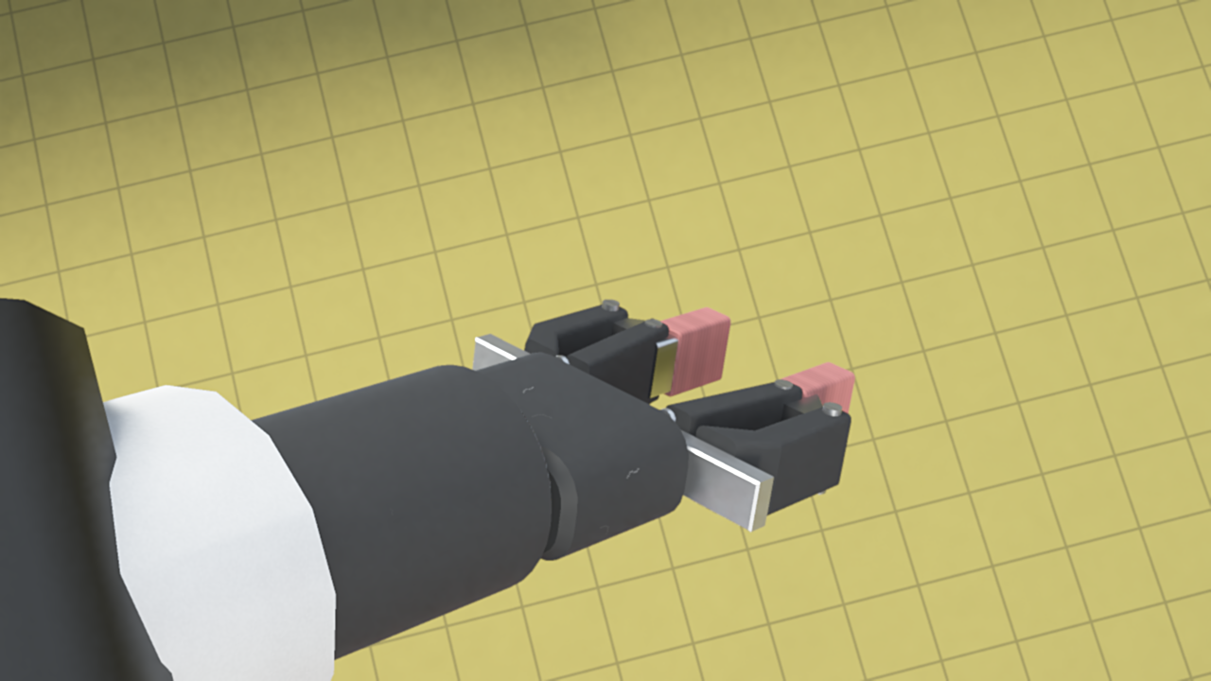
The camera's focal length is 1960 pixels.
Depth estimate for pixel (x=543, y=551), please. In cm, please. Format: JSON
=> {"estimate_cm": 42.1}
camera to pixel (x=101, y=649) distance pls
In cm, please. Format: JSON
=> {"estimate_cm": 31.4}
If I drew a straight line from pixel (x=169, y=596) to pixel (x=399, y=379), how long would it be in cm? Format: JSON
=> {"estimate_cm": 9.4}
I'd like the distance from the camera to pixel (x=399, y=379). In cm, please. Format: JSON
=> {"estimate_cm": 41.8}
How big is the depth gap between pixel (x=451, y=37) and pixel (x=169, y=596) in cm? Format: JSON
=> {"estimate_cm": 41.3}
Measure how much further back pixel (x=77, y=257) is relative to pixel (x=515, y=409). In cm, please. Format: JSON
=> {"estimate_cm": 30.7}
